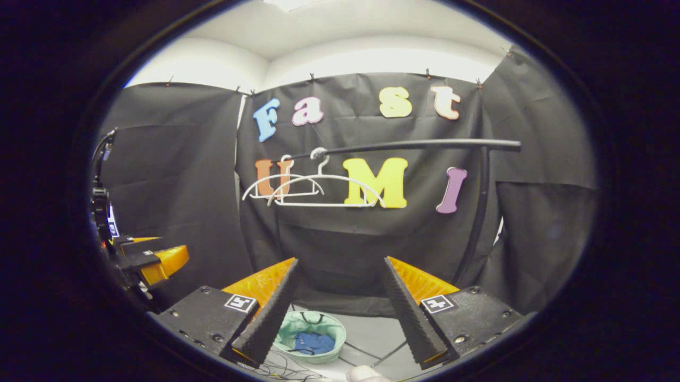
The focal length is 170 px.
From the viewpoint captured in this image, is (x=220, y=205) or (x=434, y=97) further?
(x=220, y=205)

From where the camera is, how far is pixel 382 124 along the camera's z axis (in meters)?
0.874

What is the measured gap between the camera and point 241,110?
0.989 m

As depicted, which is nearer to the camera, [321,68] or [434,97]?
[434,97]

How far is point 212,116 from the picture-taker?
2.914 ft

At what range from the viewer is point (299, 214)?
3.217 feet

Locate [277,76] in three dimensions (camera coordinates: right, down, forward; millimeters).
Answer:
(-591, -1258, 1134)

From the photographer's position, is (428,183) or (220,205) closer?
(428,183)

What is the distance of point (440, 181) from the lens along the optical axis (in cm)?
80.9

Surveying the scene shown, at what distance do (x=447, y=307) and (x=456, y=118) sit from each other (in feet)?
3.678

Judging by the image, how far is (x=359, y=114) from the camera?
889 mm

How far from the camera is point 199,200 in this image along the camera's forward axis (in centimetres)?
94.6

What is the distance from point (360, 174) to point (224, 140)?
1008 mm

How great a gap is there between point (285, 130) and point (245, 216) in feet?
2.340

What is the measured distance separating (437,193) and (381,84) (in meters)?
0.821

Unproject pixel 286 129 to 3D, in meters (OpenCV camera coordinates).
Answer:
(-0.344, -0.468, 0.957)

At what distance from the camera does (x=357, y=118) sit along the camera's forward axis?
0.891 metres
